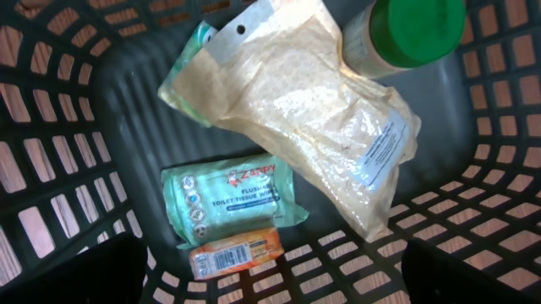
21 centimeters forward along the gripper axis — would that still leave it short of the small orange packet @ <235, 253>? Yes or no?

No

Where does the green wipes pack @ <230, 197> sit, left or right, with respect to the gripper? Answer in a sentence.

To grasp the green wipes pack @ <230, 197>, the jaws have to slide left.

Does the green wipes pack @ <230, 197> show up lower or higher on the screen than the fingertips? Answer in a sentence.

The green wipes pack @ <230, 197> is higher in the picture.

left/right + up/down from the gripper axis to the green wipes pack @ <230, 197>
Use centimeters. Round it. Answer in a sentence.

The in-plane displacement from the gripper axis to the green wipes pack @ <230, 197> amounts to 4 centimeters left and 7 centimeters down.

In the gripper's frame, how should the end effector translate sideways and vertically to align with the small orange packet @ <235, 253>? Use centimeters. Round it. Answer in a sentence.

Aligning the claw with the small orange packet @ <235, 253> in the tool frame takes 3 centimeters left and 10 centimeters down.

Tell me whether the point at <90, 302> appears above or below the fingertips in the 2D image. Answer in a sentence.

In the 2D image, the point at <90, 302> is below the fingertips.

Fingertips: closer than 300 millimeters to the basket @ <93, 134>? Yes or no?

Yes

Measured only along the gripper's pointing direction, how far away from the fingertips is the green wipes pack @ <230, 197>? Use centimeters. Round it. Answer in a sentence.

The forward offset of the green wipes pack @ <230, 197> from the gripper's fingertips along the gripper's pointing direction is 14 centimeters.

